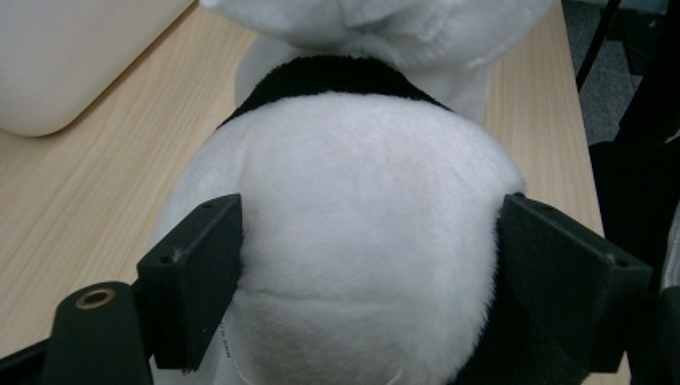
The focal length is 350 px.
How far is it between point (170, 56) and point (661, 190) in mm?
460

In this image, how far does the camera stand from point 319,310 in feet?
0.29

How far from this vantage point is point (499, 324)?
0.09 m

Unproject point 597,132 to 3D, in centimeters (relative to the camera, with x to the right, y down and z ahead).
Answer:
(77.2, -17.8, 102.6)

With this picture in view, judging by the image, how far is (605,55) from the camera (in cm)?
117.3

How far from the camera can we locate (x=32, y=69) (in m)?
0.24

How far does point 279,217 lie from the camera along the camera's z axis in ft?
0.30

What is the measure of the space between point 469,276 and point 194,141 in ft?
0.78

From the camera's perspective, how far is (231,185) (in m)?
0.10

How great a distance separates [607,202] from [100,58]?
1.555ft

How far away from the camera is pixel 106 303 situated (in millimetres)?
61

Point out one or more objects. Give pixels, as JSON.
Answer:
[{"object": "black-and-white plush panda toy", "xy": [361, 209]}]

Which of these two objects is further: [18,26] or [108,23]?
[108,23]

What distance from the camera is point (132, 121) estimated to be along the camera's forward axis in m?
0.28

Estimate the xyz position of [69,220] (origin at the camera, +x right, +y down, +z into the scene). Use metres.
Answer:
(-0.189, 0.020, 0.243)

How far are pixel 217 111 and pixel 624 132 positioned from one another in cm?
50.7

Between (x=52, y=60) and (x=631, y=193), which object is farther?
(x=631, y=193)
